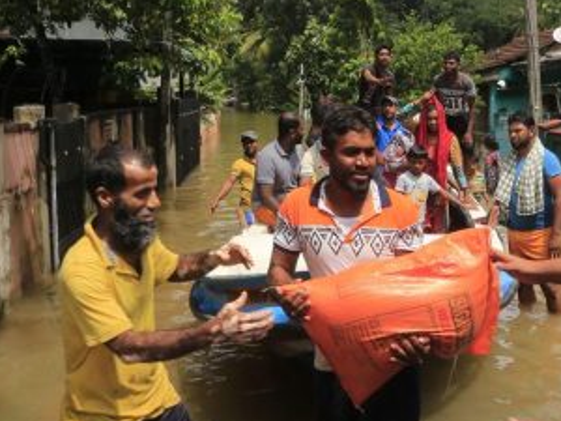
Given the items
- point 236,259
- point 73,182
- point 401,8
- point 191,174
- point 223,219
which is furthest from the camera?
point 401,8

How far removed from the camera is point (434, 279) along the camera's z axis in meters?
2.84

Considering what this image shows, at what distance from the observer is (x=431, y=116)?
762cm

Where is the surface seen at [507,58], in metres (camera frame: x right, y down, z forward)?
(6.62, -4.43, 23.46)

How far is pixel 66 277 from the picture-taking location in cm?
286

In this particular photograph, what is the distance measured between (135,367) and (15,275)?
16.5 ft

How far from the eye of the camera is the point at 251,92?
56.0 m

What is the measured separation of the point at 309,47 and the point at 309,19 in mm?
4407

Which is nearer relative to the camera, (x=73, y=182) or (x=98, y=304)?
(x=98, y=304)

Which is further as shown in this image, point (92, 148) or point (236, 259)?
point (92, 148)

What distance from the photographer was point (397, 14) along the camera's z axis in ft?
211

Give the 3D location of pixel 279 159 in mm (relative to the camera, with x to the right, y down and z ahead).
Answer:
(4, -412, 6799)

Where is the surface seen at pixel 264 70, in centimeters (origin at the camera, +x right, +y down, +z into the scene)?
(-89, -878, 5236)

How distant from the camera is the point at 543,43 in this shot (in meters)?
24.4

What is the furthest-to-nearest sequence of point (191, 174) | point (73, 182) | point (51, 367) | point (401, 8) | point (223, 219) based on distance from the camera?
point (401, 8)
point (191, 174)
point (223, 219)
point (73, 182)
point (51, 367)

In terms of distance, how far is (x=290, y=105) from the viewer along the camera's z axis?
47718mm

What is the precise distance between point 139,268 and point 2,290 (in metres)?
4.57

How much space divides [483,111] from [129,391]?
88.2 ft

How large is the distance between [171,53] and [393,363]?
507 inches

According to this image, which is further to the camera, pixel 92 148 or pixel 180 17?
pixel 180 17

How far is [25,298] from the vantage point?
25.8 feet

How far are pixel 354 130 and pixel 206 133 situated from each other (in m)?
26.6

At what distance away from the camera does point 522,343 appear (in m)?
6.44
